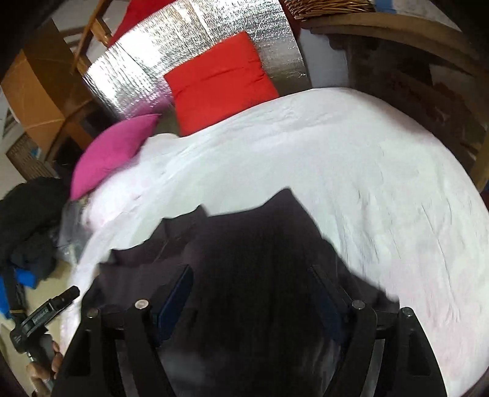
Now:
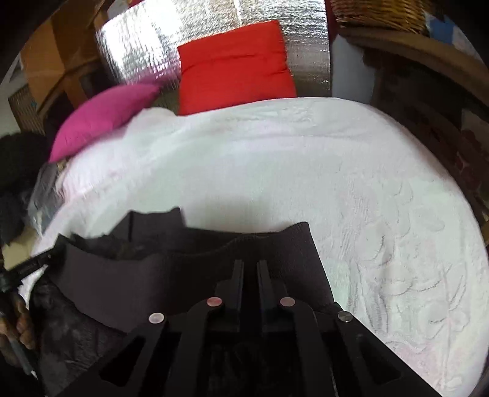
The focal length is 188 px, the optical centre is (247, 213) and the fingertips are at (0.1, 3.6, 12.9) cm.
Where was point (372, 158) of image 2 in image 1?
[346, 134]
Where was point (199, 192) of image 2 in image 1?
[216, 192]
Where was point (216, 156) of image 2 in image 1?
[224, 163]
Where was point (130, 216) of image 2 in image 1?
[164, 222]
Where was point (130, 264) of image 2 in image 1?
[174, 258]
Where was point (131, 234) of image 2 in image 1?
[168, 233]
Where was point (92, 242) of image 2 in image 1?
[135, 250]
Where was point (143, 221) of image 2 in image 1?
[176, 222]
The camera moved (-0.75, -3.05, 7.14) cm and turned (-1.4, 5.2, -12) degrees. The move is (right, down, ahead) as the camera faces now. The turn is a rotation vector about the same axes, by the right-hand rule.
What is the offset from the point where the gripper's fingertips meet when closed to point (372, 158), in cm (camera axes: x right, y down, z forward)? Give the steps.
In image 1: (346, 134)
Lens distortion: too large to triangulate
Estimated depth ~ 23.4 cm
Right of the camera ~ 19.4 cm
Down from the camera ~ -8.6 cm
From the fingertips = (right, down, depth) - fingertips = (19.4, -8.6, 23.4) - (0.1, 3.6, 12.9) = (19.3, -12.2, 10.5) cm
Is that point where the fingertips would close? no
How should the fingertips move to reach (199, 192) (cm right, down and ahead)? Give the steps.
In image 1: (216, 192)
Lens distortion: small
Without the rotation = (216, 192) rotated by (1.4, -5.2, 12) degrees = (204, 179)
Parallax in y = 179 - 192 = -13 px
Pixels from centre = 179 - 213 = -34 px
Depth = (focal length * move down - pixels from centre * move ahead) / parallax = (188 * (-3.05) - (-34) * 7.14) / (-13) = (-573.4 - (-242.76)) / (-13) = -330.64 / (-13) = 25.4 cm
Right of the camera ~ -6.7 cm
Down from the camera ~ -3.0 cm
From the fingertips = (right, down, depth) - fingertips = (-6.7, -3.0, 25.4) - (0.1, 3.6, 12.9) = (-6.8, -6.6, 12.5) cm
Is that point where the fingertips would close? no
